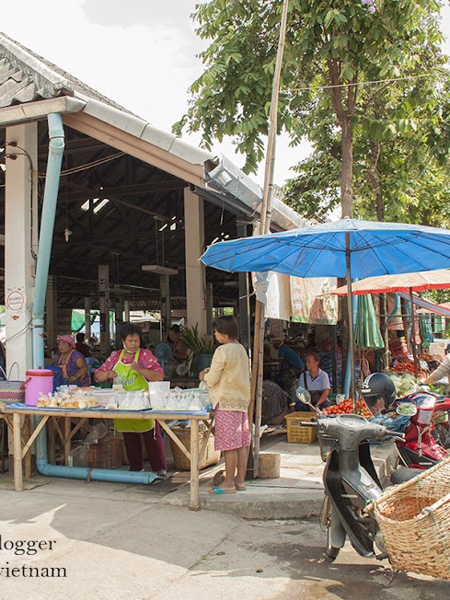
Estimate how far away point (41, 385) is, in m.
6.152
